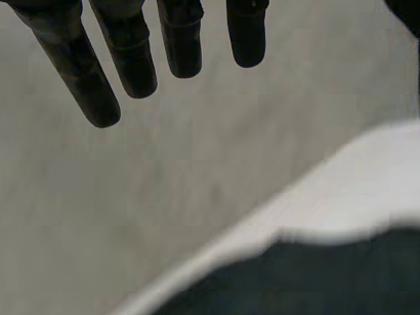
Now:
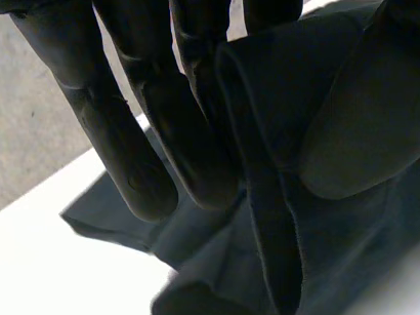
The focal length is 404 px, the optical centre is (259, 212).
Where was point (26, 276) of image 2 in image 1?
out of view
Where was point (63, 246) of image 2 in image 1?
out of view
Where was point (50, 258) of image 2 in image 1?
out of view
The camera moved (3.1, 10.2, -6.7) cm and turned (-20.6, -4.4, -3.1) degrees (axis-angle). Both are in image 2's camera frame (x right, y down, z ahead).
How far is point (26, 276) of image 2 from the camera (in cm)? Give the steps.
In image 1: out of view, so can't triangulate
Depth ≈ 50.7 cm
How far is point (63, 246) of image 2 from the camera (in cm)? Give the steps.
In image 1: out of view, so can't triangulate
Depth ≈ 52.6 cm
